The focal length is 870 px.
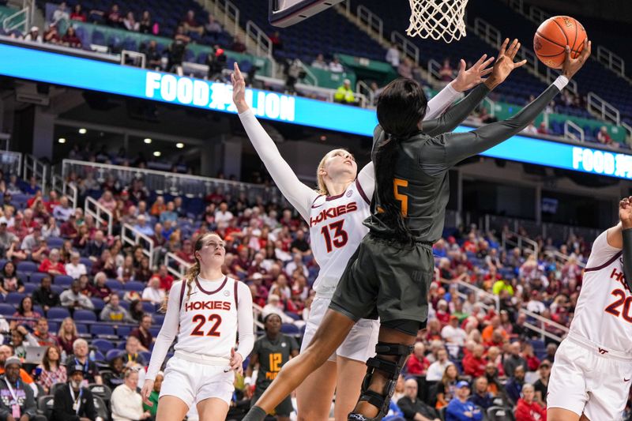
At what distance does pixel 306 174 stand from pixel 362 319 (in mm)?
21808

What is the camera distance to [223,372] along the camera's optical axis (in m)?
6.30

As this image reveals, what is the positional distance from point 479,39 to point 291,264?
56.3 feet

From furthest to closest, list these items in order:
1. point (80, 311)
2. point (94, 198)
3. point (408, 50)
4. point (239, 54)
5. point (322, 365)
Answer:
point (408, 50), point (239, 54), point (94, 198), point (80, 311), point (322, 365)

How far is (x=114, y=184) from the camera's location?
792 inches

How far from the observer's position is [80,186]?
19.5 m

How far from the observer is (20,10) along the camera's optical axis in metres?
21.0

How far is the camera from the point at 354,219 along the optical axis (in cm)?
499

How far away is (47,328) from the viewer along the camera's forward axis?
1220 centimetres

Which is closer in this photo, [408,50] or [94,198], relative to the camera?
[94,198]

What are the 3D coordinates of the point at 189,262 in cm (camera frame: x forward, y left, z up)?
(1684, 244, -101)

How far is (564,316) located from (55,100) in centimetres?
1406

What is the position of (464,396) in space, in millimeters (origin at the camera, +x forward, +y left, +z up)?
(12680, -2159, -2717)

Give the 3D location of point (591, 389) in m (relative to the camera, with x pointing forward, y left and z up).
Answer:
(5.54, -1.75, -1.14)

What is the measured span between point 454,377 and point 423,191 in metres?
9.67

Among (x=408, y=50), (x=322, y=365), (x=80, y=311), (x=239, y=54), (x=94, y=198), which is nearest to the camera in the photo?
(x=322, y=365)

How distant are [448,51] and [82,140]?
12.6m

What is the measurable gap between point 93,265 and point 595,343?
11329 mm

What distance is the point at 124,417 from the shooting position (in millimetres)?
10594

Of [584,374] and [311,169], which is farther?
[311,169]

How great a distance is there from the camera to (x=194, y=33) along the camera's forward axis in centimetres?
2338

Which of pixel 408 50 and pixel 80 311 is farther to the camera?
pixel 408 50

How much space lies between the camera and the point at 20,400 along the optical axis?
10.4 meters
